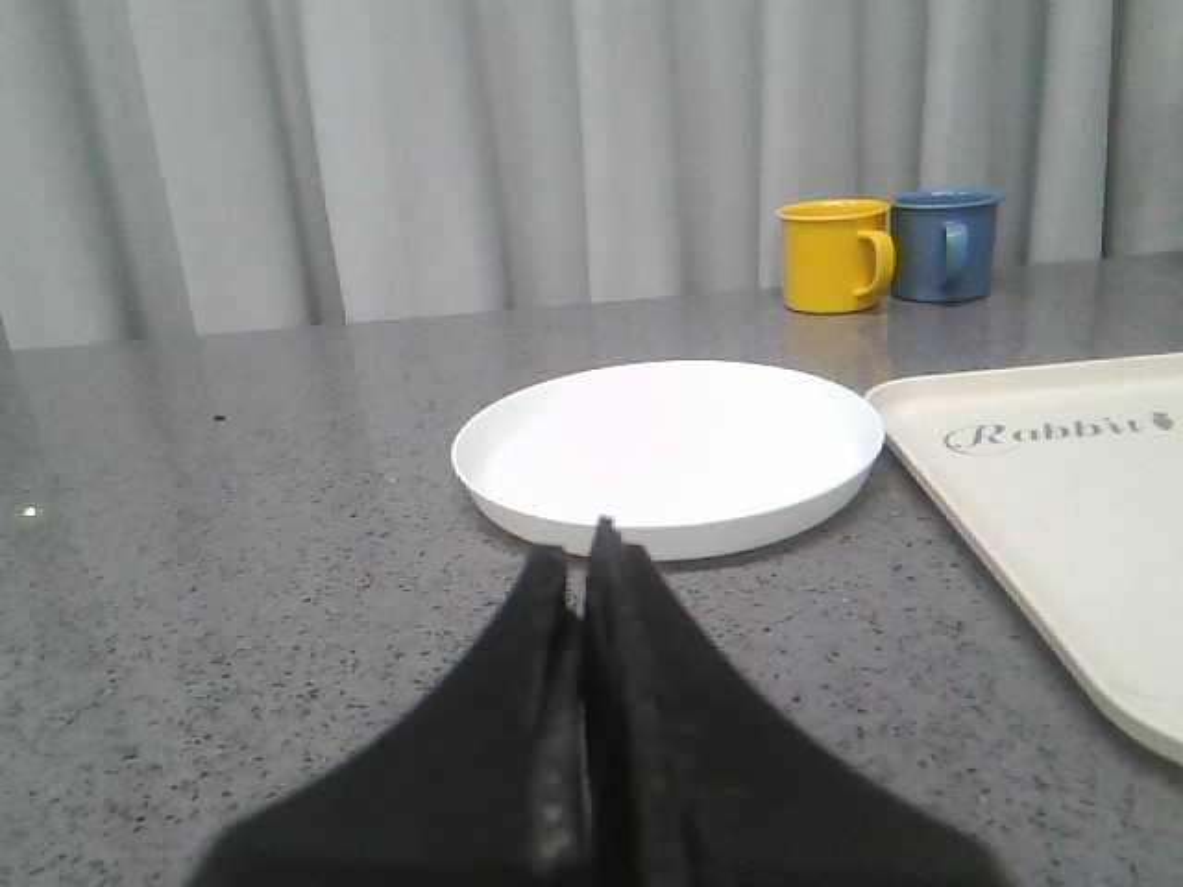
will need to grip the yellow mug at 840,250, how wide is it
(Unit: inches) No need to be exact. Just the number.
3
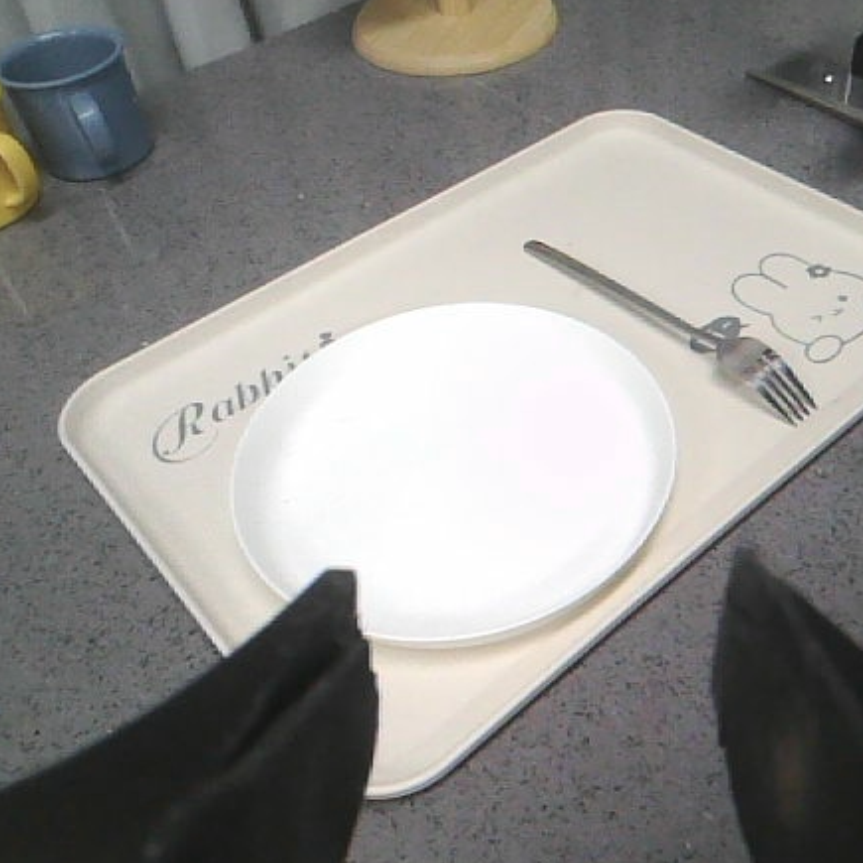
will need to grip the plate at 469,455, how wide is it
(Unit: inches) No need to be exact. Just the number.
7
